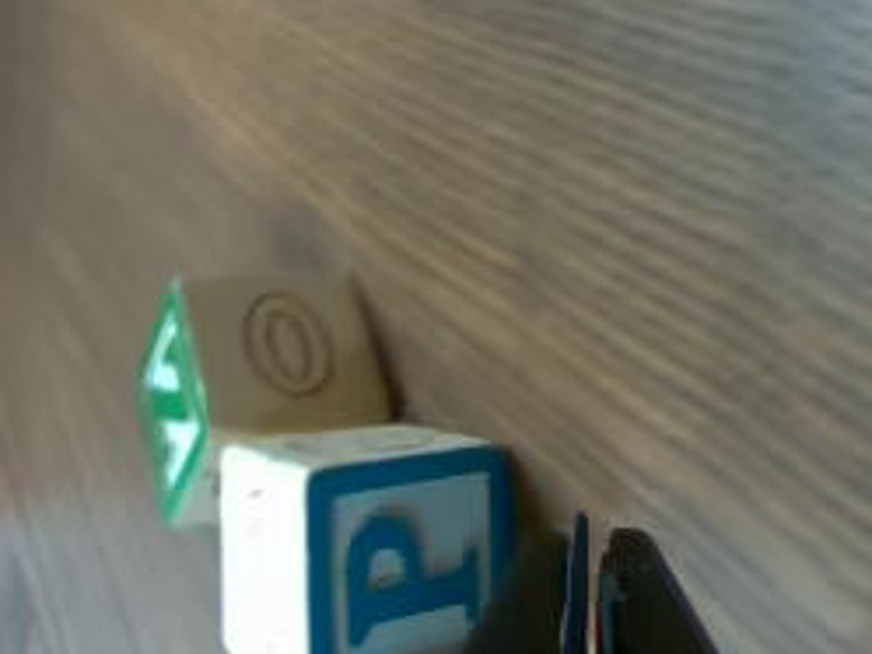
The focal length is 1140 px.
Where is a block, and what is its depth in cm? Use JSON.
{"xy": [257, 358], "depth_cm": 17.3}
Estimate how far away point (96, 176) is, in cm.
34.3
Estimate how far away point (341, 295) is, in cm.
19.0
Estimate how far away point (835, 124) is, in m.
0.108
